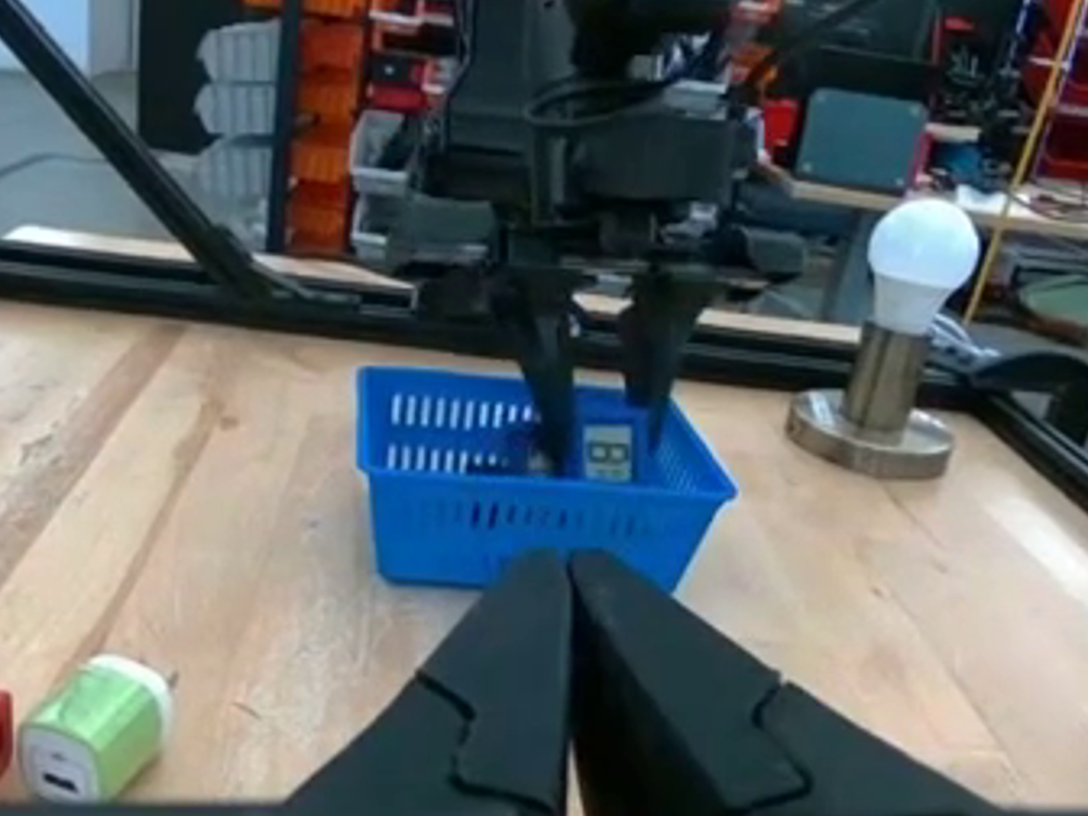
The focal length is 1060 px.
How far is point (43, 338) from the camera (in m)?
0.632
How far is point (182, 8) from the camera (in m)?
3.566
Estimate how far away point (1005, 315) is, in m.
3.495
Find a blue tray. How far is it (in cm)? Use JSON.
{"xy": [464, 513], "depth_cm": 41.2}
